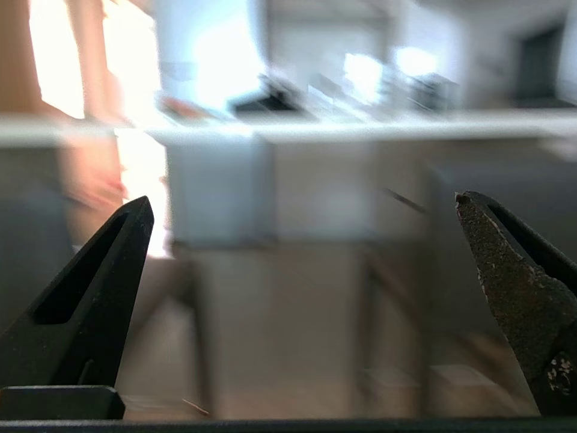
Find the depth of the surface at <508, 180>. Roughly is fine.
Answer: From the lens, the surface at <508, 180> is about 497 mm away.
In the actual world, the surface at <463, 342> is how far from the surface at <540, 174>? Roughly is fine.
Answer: The straight-line distance between the surface at <463, 342> and the surface at <540, 174> is 251 mm.
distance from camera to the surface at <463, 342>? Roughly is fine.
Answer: The surface at <463, 342> lies at roughly 553 mm from the camera.
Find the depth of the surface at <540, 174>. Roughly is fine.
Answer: The surface at <540, 174> lies at roughly 494 mm from the camera.
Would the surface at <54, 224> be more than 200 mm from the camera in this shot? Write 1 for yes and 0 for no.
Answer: 1
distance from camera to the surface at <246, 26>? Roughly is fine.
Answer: The range from the camera to the surface at <246, 26> is 2378 mm.
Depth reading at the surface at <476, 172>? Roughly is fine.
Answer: From where the picture was taken, the surface at <476, 172> is about 500 mm away.
